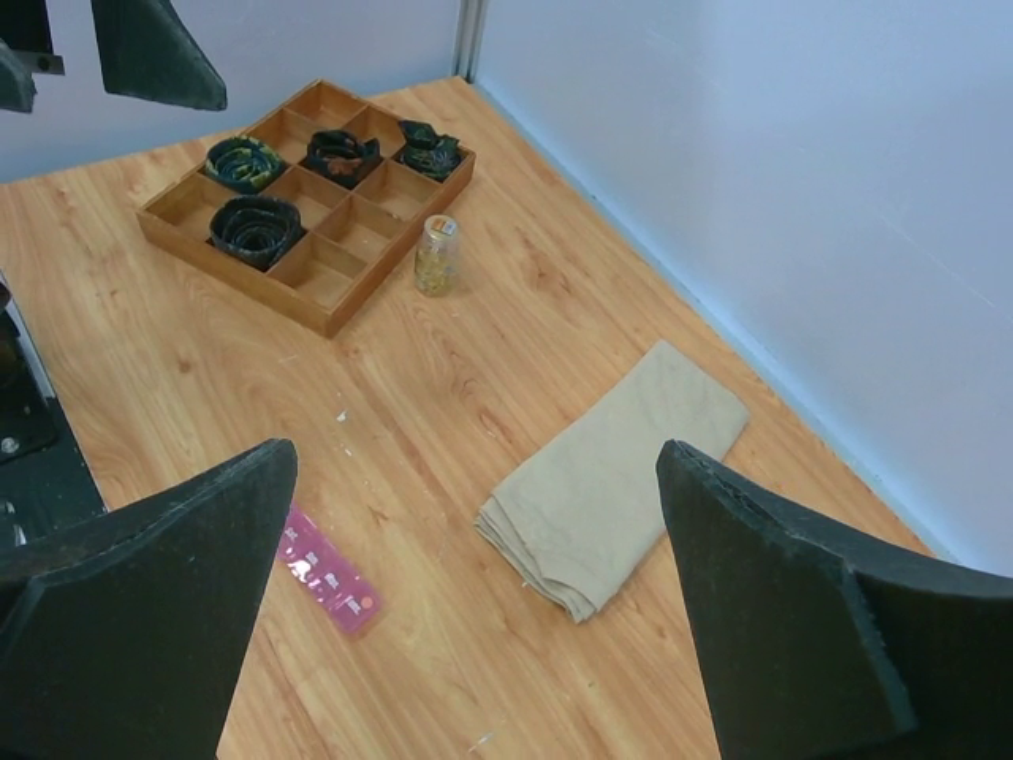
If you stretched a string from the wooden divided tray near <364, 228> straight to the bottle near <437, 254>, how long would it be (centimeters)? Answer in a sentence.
Taking depth into account, the wooden divided tray near <364, 228> and the bottle near <437, 254> are 14.4 cm apart.
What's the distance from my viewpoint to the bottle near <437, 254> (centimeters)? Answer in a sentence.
The distance between the camera and the bottle near <437, 254> comes out to 70.8 cm.
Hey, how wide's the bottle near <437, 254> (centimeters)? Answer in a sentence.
The true width of the bottle near <437, 254> is 5.0 cm.
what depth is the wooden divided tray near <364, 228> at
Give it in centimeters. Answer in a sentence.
Looking through the camera, the wooden divided tray near <364, 228> is about 79.4 cm away.
